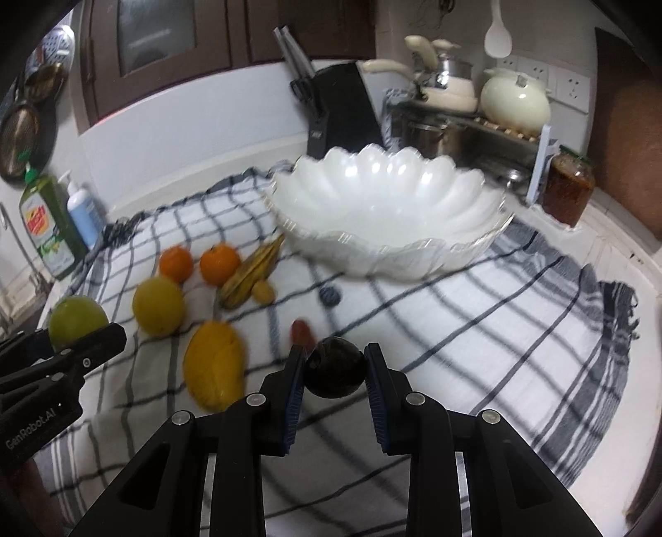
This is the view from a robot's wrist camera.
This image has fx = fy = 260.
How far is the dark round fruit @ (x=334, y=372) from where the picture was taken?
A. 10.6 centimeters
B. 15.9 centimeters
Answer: A
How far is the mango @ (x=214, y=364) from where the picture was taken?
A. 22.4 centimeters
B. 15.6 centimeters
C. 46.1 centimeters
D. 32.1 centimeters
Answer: B
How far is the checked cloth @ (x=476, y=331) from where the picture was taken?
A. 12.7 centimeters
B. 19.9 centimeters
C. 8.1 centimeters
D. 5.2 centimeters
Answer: B
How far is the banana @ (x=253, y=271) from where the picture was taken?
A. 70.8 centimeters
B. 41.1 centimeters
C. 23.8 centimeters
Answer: C
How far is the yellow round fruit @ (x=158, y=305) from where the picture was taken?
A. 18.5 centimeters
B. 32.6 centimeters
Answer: A
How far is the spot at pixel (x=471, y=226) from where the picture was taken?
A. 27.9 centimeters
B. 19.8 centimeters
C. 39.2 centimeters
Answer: A
